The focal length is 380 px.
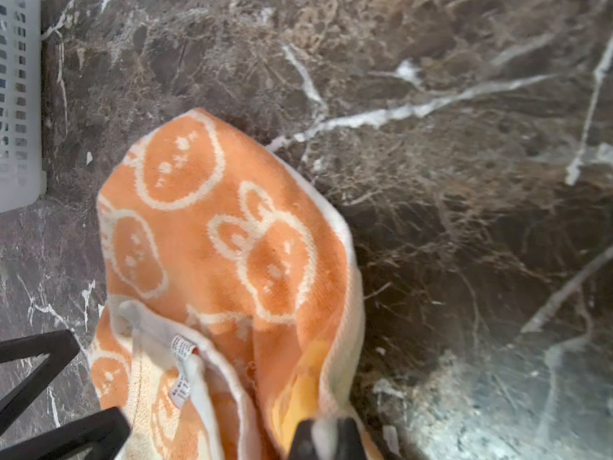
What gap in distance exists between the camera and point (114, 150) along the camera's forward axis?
0.280 meters

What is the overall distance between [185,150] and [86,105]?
0.169 m

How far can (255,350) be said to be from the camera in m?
0.173

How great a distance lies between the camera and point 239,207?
0.176 m

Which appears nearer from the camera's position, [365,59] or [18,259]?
[365,59]

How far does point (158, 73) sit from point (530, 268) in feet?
0.754

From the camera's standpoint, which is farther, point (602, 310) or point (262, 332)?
point (262, 332)

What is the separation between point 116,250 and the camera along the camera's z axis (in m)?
0.216

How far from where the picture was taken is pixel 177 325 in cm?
19.5

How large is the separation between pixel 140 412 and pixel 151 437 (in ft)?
0.054

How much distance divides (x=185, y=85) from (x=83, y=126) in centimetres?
13.3

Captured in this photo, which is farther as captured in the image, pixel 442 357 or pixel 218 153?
pixel 218 153

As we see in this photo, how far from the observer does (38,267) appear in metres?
0.382

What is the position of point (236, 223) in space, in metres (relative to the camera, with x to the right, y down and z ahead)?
(-0.032, -0.003, 0.176)

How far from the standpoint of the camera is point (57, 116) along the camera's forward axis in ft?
1.105

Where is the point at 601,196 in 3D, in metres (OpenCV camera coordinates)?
(0.087, -0.009, 0.108)

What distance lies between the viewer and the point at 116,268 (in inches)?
8.74

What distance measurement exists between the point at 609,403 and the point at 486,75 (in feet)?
0.339

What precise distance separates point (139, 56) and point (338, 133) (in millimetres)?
168

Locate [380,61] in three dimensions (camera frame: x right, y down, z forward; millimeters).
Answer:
(30, -62, 148)

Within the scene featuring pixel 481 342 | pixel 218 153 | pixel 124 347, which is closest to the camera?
pixel 481 342

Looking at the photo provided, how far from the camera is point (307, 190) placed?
0.546ft

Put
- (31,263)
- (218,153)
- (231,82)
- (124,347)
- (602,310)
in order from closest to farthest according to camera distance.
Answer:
1. (602,310)
2. (218,153)
3. (231,82)
4. (124,347)
5. (31,263)
